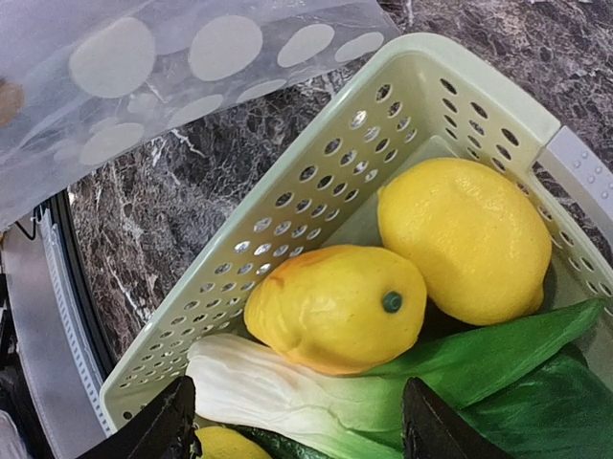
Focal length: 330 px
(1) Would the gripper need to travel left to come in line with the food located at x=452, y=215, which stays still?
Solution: No.
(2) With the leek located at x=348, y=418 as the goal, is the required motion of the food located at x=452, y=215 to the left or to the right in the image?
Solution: Left.
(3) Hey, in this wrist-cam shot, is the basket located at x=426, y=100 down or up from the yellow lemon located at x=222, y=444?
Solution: Up.
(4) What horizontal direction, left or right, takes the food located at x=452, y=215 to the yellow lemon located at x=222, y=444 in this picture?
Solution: Left.
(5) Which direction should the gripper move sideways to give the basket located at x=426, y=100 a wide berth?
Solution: Left.
